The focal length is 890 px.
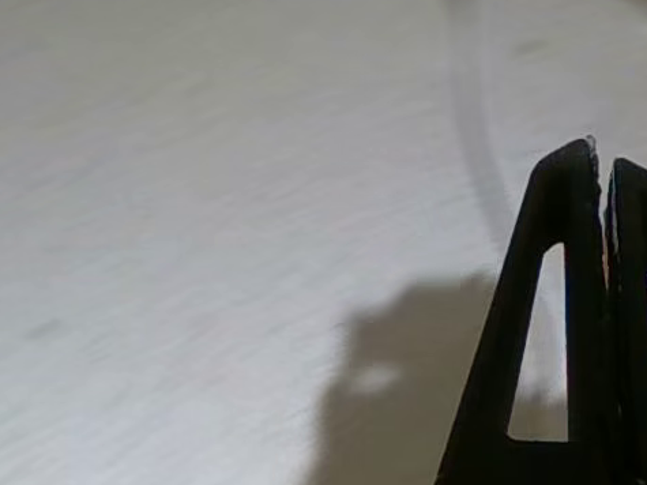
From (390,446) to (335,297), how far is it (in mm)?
77

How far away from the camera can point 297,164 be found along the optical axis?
465 millimetres

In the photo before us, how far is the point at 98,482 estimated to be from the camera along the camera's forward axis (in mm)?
411

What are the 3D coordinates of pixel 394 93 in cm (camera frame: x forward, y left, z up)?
(46.6, -3.8, 7.9)

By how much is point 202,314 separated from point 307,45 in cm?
16.5

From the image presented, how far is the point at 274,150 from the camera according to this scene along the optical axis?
1.555 feet

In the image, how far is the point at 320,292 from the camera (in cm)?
42.1

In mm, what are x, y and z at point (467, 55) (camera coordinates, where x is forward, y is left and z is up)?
(463, -77, 100)

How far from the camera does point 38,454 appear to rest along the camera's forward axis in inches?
16.94

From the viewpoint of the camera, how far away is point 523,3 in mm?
469

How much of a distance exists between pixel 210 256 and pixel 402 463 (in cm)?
14.8

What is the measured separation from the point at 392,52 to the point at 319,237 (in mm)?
117

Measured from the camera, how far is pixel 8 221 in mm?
514

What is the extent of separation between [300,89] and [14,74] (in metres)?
0.20

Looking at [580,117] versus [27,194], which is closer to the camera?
[580,117]

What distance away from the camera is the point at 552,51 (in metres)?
0.45

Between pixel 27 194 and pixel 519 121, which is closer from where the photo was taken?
pixel 519 121

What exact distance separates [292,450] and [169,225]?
5.67 inches

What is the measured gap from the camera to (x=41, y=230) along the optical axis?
1.647 feet

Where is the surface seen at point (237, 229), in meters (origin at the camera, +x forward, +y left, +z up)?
(0.456, 0.040, 0.007)

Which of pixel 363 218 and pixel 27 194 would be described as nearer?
pixel 363 218
